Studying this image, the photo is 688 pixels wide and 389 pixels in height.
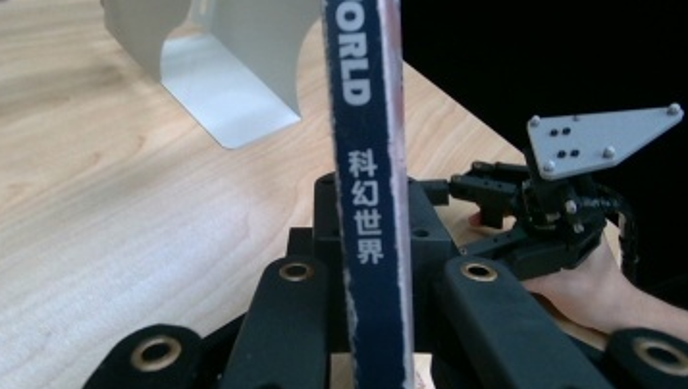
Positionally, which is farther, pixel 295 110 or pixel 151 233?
pixel 295 110

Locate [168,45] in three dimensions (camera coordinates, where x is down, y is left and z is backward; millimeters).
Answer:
(-134, 158, -363)

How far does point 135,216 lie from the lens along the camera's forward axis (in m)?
0.255

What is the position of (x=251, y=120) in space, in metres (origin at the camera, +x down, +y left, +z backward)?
(-0.062, 0.078, -0.347)

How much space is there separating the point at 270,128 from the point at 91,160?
13.9 centimetres

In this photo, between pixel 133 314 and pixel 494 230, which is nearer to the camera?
pixel 133 314

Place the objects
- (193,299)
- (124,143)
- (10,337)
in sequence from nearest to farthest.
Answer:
1. (10,337)
2. (193,299)
3. (124,143)

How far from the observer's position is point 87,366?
7.80 inches

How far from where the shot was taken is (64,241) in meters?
0.228

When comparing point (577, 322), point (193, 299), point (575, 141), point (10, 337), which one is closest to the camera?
point (10, 337)

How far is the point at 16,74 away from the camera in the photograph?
0.283 meters

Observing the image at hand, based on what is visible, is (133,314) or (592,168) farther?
(592,168)

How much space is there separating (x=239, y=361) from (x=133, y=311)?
0.199m

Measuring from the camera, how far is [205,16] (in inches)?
15.21

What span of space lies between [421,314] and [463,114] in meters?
0.446

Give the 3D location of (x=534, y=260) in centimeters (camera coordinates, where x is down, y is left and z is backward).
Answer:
(4.2, -12.2, -27.5)

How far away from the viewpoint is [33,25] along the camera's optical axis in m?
0.317

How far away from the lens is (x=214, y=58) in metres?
0.378

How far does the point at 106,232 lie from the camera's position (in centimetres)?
24.1

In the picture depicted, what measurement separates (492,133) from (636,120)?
24.0 cm

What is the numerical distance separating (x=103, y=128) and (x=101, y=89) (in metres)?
0.042

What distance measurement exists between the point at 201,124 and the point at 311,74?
14.7cm

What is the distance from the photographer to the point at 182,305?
23.4 cm
